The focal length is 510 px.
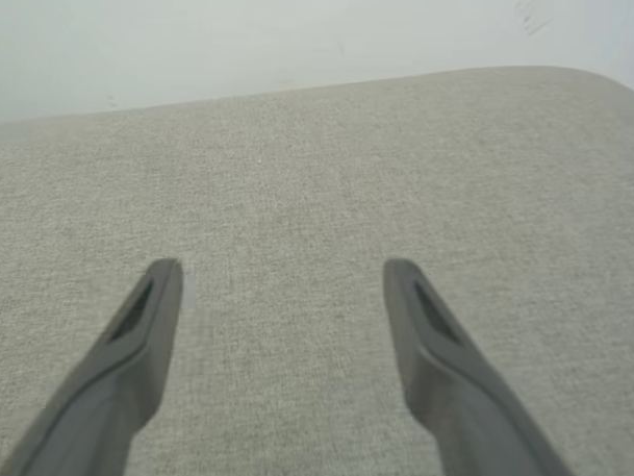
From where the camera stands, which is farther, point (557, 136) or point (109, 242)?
point (557, 136)

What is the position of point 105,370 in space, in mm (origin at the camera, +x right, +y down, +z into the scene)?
(-32, 20, 75)

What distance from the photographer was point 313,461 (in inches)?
6.76

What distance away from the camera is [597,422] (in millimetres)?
183

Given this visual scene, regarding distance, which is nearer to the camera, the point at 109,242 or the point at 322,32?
the point at 109,242

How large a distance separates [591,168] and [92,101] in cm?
49.6

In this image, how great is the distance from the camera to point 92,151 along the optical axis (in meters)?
0.336

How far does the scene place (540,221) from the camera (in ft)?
0.877

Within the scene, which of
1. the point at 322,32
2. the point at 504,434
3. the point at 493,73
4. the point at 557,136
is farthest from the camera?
the point at 322,32

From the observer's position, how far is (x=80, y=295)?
0.744 feet

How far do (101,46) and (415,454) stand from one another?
1.693ft

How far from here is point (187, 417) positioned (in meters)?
0.182

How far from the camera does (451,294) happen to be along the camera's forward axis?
227 millimetres

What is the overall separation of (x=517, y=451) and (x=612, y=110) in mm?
371

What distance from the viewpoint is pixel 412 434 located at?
0.587 feet

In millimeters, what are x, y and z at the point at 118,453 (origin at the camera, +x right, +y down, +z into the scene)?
(-29, 31, 70)

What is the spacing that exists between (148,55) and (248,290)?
1.339ft

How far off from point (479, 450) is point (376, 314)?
149 millimetres

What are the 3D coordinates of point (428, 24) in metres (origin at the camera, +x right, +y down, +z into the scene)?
(0.121, -0.233, 0.564)

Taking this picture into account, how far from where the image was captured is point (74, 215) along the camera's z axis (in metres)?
0.275

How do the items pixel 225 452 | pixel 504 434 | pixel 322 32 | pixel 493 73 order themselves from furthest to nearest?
pixel 322 32
pixel 493 73
pixel 225 452
pixel 504 434

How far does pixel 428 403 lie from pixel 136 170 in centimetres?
27.3

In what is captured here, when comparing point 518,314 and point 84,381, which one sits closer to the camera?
point 84,381
